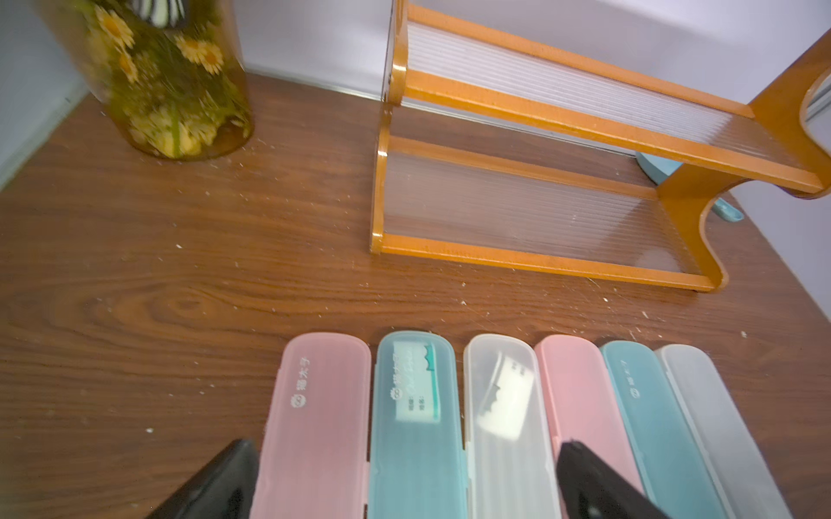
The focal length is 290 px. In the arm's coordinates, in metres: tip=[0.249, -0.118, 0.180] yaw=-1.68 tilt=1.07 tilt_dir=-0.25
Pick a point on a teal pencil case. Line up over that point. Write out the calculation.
Teal pencil case: at (417, 455)
Spot straight below the gripper: (364, 470)
Error right in the image ≈ 0.040 m
Error up in the image ≈ 0.010 m
Image right, in the arm's axes = (cos(yaw), sin(yaw)) = (cos(-1.68), sin(-1.68)) = (-0.109, -0.994)
Image up, in the arm's axes = (-sin(yaw), cos(yaw)) = (0.994, -0.109)
Move = error right * image right + error up * image up = 0.040 * (-0.109, -0.994) + 0.010 * (0.994, -0.109) = (0.006, -0.041) m
New position = tip + move = (0.249, -0.118) + (0.006, -0.041) = (0.255, -0.159) m
Length of the move = sqrt(0.006^2 + (-0.041)^2) = 0.041 m
Lined up before moving (within 0.02 m)? 0.041 >= 0.02, so no
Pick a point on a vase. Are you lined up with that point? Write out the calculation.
Vase: at (154, 52)
Spot straight below the gripper: (364, 470)
Error right in the image ≈ -0.226 m
Error up in the image ≈ 0.297 m
Image right, in the arm's axes = (cos(yaw), sin(yaw)) = (cos(-1.68), sin(-1.68)) = (-0.109, -0.994)
Image up, in the arm's axes = (-sin(yaw), cos(yaw)) = (0.994, -0.109)
Move = error right * image right + error up * image up = -0.226 * (-0.109, -0.994) + 0.297 * (0.994, -0.109) = (0.320, 0.192) m
New position = tip + move = (0.249, -0.118) + (0.320, 0.192) = (0.569, 0.074) m
Length of the move = sqrt(0.320^2 + 0.192^2) = 0.373 m
Lined up (within 0.02 m)? 0.373 >= 0.02, so no
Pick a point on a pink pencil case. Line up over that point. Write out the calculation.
Pink pencil case: at (313, 476)
Spot straight below the gripper: (364, 470)
Error right in the image ≈ -0.036 m
Error up in the image ≈ -0.004 m
Image right, in the arm's axes = (cos(yaw), sin(yaw)) = (cos(-1.68), sin(-1.68)) = (-0.109, -0.994)
Image up, in the arm's axes = (-sin(yaw), cos(yaw)) = (0.994, -0.109)
Move = error right * image right + error up * image up = -0.036 * (-0.109, -0.994) + (-0.004) * (0.994, -0.109) = (0.000, 0.036) m
New position = tip + move = (0.249, -0.118) + (0.000, 0.036) = (0.249, -0.082) m
Length of the move = sqrt(0.000^2 + 0.036^2) = 0.036 m
Lined up before moving (within 0.02 m)? 0.036 >= 0.02, so no
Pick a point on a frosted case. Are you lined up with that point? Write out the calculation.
Frosted case: at (745, 485)
Spot straight below the gripper: (364, 470)
Error right in the image ≈ 0.379 m
Error up in the image ≈ -0.010 m
Image right, in the arm's axes = (cos(yaw), sin(yaw)) = (cos(-1.68), sin(-1.68)) = (-0.109, -0.994)
Image up, in the arm's axes = (-sin(yaw), cos(yaw)) = (0.994, -0.109)
Move = error right * image right + error up * image up = 0.379 * (-0.109, -0.994) + (-0.010) * (0.994, -0.109) = (-0.051, -0.376) m
New position = tip + move = (0.249, -0.118) + (-0.051, -0.376) = (0.198, -0.494) m
Length of the move = sqrt((-0.051)^2 + (-0.376)^2) = 0.379 m
Lined up (within 0.02 m)? 0.379 >= 0.02, so no
